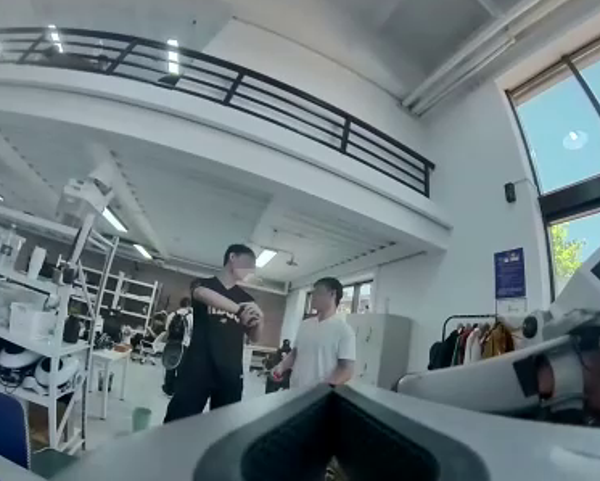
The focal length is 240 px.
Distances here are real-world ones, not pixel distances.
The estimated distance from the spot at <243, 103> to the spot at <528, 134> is 3.11 metres.
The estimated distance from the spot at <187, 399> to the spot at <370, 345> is 2.02 metres.
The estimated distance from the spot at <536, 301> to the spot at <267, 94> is 3.11 metres.
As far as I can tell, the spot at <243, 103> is 2.23 metres from the camera.
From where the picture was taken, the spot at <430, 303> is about 2.44 metres away.
